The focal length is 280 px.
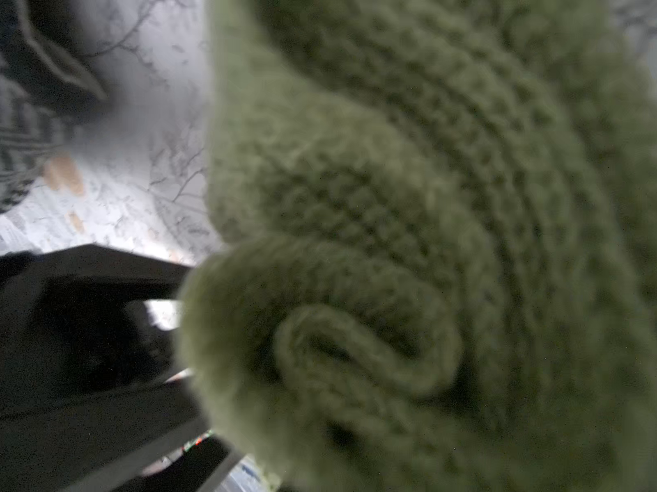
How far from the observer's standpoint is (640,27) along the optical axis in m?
0.05

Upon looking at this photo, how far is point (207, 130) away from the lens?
4.44 inches

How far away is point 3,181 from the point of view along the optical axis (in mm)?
157

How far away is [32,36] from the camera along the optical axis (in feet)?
0.34

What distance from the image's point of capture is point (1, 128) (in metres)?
0.12

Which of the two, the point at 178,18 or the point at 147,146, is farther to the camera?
the point at 147,146

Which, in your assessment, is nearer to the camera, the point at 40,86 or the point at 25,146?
the point at 40,86

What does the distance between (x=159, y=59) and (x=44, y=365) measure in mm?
104

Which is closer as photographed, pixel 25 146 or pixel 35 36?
pixel 35 36

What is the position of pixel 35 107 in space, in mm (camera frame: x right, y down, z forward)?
(-121, -54, 114)

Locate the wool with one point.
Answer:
(429, 213)

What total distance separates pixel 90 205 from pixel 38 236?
18.7 centimetres

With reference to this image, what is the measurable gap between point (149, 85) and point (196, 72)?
0.03 m

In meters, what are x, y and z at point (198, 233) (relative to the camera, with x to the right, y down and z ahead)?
(-0.070, -0.007, 0.149)

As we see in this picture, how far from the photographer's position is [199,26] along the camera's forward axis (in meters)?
0.09

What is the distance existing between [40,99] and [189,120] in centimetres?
5.9

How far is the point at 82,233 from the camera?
0.778 ft

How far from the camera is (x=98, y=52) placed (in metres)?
0.12
